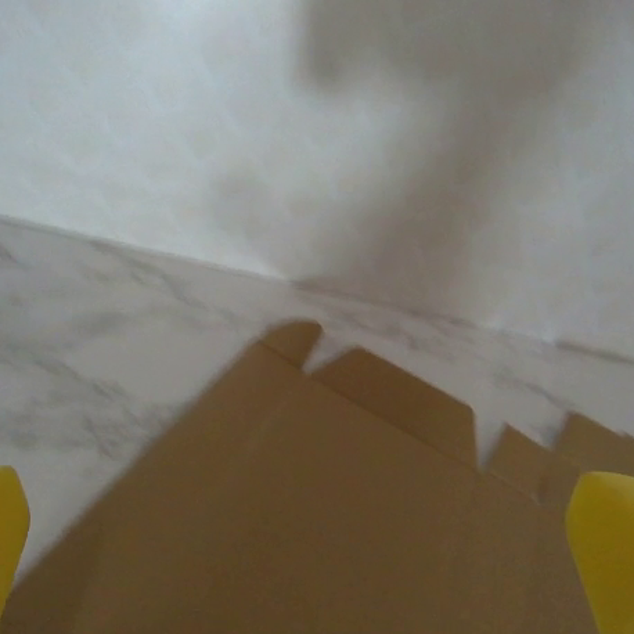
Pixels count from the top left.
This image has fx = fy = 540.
[INFO] tool-frame planar gripper move to the cardboard at [316, 518]: 1 centimetre right, 21 centimetres down.
[INFO] the cardboard at [316, 518] distance from viewpoint: 36 centimetres.
